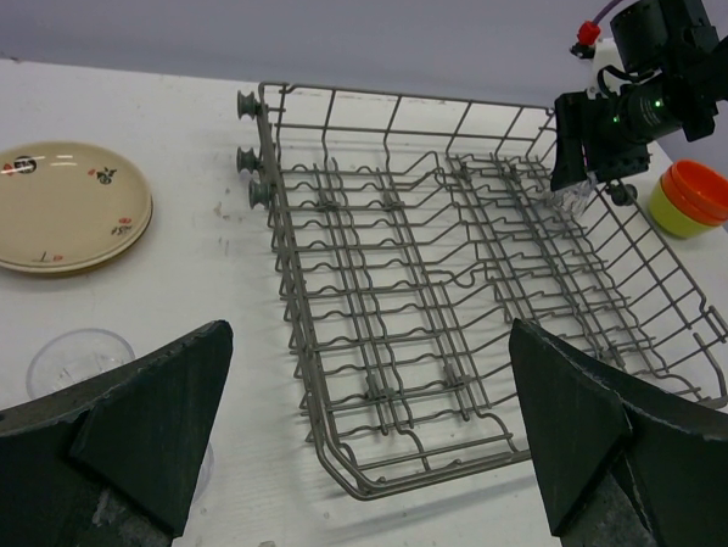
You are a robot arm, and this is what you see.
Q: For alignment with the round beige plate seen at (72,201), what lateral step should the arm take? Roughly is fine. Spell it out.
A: Two hundred ninety-three millimetres to the left
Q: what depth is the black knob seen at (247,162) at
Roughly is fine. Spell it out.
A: Five hundred fifteen millimetres
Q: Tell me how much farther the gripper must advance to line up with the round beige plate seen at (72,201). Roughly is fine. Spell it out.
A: Two hundred sixty-nine millimetres
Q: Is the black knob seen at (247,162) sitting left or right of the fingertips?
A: Left
